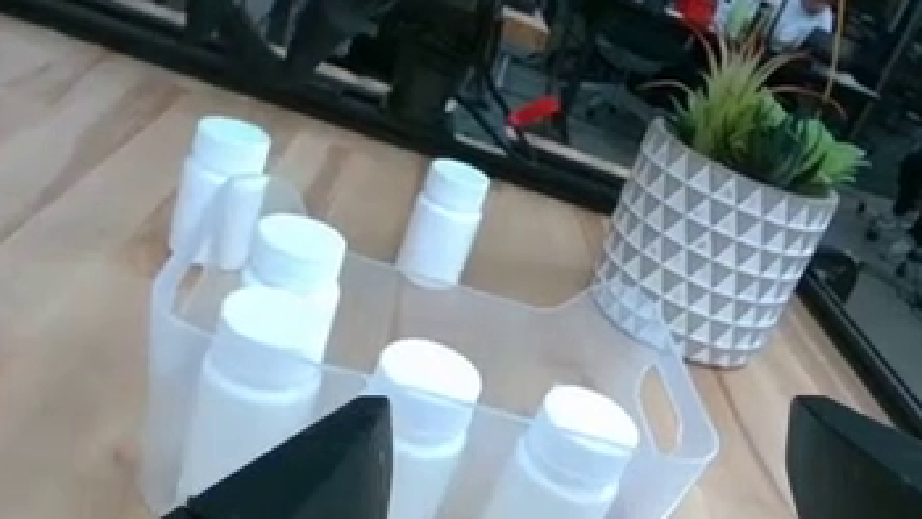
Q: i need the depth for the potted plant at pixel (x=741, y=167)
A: 52.5 cm.
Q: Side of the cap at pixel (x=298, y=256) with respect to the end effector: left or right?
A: Left.
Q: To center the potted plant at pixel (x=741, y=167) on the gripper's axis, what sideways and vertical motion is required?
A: Right by 12.0 cm; down by 5.3 cm.
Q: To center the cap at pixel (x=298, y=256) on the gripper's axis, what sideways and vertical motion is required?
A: Left by 8.6 cm; down by 3.0 cm.
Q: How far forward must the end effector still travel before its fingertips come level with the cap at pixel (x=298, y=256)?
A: 17.3 cm.
